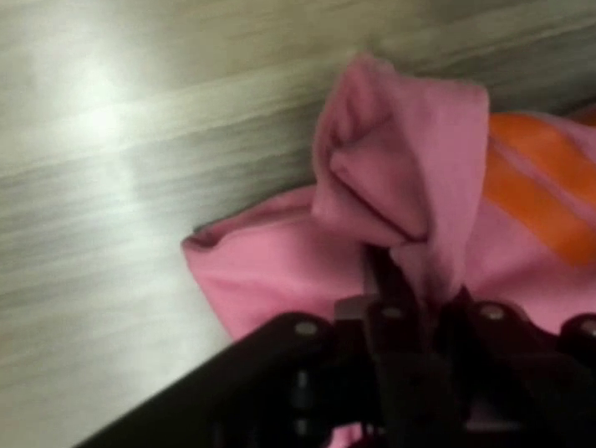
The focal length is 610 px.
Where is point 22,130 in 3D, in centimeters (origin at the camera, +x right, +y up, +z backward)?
(-8.2, 2.8, -18.2)

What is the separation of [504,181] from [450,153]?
0.091 feet

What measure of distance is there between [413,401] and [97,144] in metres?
0.13

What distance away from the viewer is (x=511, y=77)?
173 millimetres

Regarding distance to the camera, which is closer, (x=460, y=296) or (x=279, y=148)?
(x=460, y=296)

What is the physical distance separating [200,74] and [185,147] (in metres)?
0.02

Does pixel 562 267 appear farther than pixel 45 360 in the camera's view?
No

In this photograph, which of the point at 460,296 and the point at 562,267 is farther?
the point at 562,267

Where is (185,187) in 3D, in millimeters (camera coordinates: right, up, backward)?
(-34, 11, -184)

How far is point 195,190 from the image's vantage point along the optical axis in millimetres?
185

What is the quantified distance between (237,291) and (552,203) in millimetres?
92

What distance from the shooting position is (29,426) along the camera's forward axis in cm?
20.5

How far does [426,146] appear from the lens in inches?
5.81

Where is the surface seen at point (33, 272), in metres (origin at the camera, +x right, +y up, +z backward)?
(-0.083, -0.015, -0.192)

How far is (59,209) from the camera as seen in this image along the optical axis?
188mm

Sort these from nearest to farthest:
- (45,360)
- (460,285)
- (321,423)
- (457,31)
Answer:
1. (321,423)
2. (460,285)
3. (457,31)
4. (45,360)

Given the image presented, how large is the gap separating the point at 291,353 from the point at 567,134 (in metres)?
0.10

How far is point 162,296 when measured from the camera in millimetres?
193

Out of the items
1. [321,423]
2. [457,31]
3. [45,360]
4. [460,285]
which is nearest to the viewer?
[321,423]

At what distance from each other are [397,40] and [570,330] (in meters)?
0.09

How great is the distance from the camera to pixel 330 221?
0.16 metres

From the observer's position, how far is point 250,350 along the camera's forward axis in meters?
0.12

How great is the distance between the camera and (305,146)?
7.09 inches
